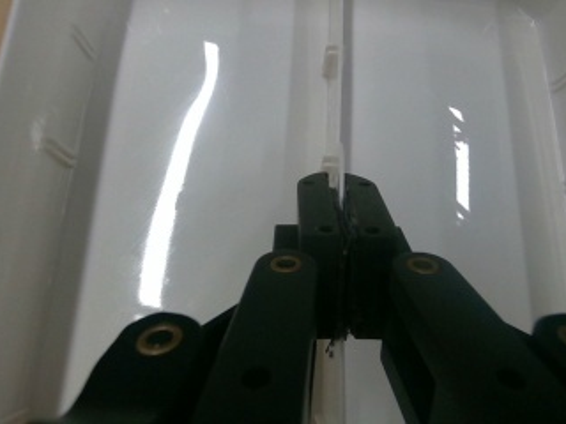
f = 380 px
Of the spot at pixel (x=41, y=366) and the tray at (x=198, y=133), the one in front from the camera's view is the spot at pixel (x=41, y=366).
The depth at the spot at pixel (x=264, y=55) is 20.5 cm.
The spot at pixel (x=114, y=320) is at a depth of 16.9 cm.
The distance from the camera to the spot at pixel (x=126, y=299) is 17.1 cm.
In this image, the depth of the spot at pixel (x=103, y=59) is roughly 19.8 cm.
Seen from the camera, the spot at pixel (x=191, y=248) lies at a depth of 17.8 cm.
The camera is separated from the spot at pixel (x=451, y=147) by 19.5 cm.
